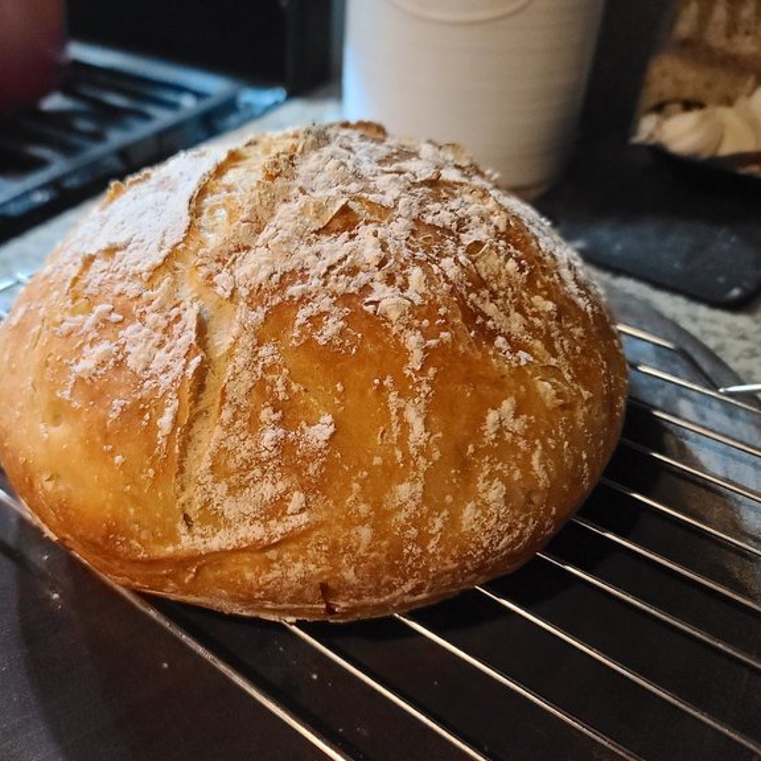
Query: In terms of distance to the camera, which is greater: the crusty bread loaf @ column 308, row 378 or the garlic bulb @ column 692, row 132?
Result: It's the garlic bulb.
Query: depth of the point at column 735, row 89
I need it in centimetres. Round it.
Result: It's roughly 74 centimetres from the lens.
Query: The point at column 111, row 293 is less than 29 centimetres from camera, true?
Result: no
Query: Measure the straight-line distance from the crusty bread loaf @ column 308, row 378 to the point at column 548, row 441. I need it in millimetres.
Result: Close to 97 millimetres.
